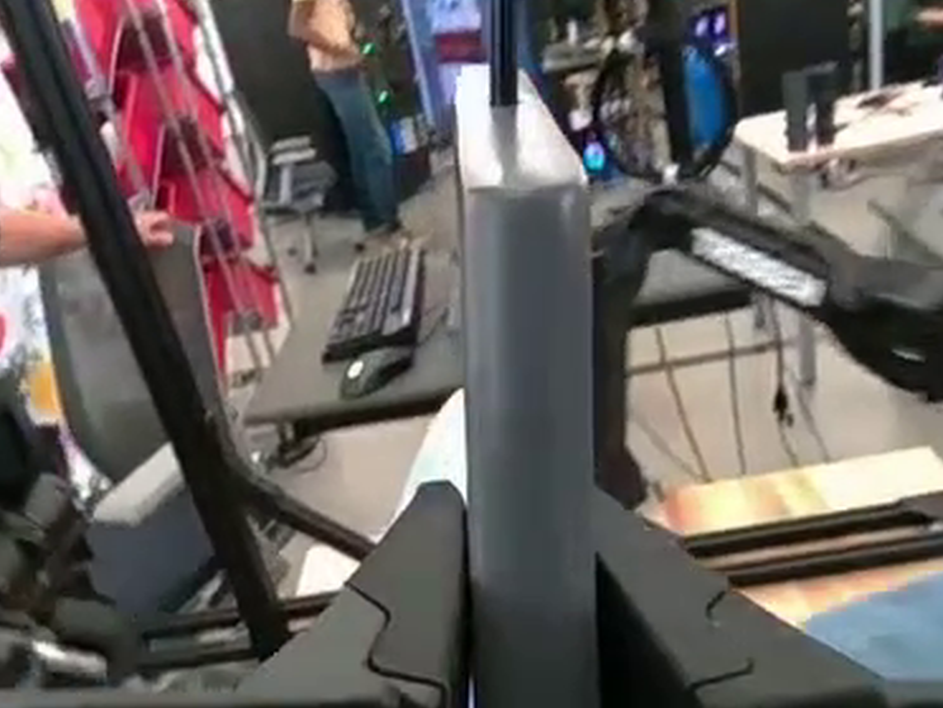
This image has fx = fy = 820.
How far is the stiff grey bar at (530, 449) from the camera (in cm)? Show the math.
True size ≈ 1.2 cm
Opposite edges: (468, 452), (592, 448)
Size in the image = √((592 − 468)² + (452 − 448)²) = 124 px
Depth = focal length × true size / size in the image = 820 × 1.2 / 124 = 7.9 cm
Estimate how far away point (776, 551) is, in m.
0.861
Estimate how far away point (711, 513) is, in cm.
94.7
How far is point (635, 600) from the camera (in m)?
0.073
